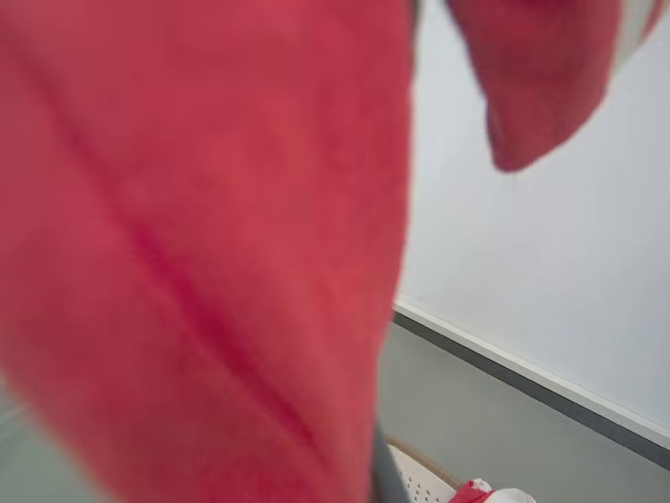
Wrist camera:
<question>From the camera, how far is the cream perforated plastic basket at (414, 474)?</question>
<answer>41.4 centimetres from the camera.</answer>
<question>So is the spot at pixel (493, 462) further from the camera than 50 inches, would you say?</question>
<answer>No</answer>
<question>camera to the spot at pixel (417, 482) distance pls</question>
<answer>It's roughly 41.4 centimetres from the lens.</answer>
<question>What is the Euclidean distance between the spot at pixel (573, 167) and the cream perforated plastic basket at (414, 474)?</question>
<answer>That's roughly 44.2 centimetres.</answer>
